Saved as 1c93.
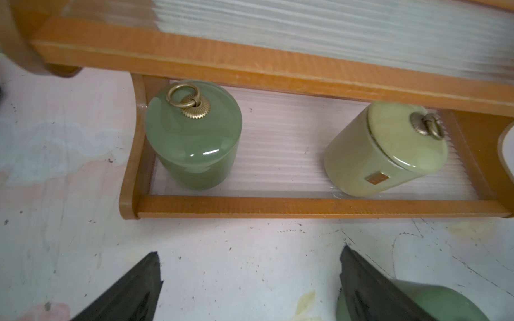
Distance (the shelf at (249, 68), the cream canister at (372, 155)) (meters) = 0.14
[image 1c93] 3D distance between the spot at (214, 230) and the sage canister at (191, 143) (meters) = 0.11
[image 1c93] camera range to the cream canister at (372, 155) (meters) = 0.17
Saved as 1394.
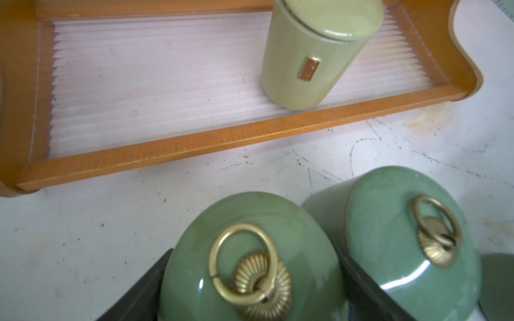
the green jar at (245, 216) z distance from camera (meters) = 0.08
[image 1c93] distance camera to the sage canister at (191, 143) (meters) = 0.13
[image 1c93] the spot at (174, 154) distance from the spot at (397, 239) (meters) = 0.28
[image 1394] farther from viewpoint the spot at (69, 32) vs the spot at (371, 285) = spot at (69, 32)
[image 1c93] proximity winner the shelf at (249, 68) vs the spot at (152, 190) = shelf at (249, 68)
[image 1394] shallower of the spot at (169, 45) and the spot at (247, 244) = spot at (247, 244)
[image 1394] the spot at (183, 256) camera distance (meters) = 0.07
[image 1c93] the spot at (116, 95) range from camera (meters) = 0.24
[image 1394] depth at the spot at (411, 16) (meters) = 0.27
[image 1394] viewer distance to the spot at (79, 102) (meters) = 0.18
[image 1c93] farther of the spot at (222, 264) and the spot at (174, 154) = spot at (222, 264)
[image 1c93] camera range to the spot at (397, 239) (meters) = 0.25
